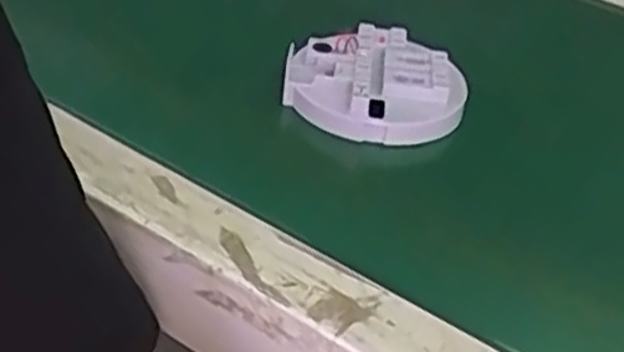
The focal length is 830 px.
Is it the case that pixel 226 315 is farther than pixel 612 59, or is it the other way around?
pixel 612 59

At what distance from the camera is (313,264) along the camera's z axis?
360 millimetres

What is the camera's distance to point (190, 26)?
1.401 m

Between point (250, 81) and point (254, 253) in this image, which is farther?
point (250, 81)

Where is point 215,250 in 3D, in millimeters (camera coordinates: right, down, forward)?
(-42, 32, 360)

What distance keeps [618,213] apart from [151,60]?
83.0cm

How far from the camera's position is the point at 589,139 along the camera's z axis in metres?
0.851

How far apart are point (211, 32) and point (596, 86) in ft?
2.468

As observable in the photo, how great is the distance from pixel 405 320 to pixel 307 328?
40mm

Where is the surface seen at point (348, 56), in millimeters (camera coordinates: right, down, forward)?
(21, -69, 488)

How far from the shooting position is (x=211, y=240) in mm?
370

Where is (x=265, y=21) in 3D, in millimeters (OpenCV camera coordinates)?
(-71, -235, 1279)

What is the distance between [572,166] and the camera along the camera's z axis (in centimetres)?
91.6

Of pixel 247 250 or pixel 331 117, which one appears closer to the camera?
pixel 247 250

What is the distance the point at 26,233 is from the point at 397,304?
148 millimetres

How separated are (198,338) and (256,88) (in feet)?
3.095

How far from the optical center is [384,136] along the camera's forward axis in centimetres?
45.0

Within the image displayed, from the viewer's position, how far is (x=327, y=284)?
0.352m

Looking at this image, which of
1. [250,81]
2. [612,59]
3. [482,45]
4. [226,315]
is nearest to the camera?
[226,315]

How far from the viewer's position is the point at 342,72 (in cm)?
47.6

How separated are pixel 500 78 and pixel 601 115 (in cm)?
13.0

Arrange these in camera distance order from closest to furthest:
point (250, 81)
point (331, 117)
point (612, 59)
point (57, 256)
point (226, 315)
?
point (57, 256) < point (226, 315) < point (331, 117) < point (612, 59) < point (250, 81)

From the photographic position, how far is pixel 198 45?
1.384m
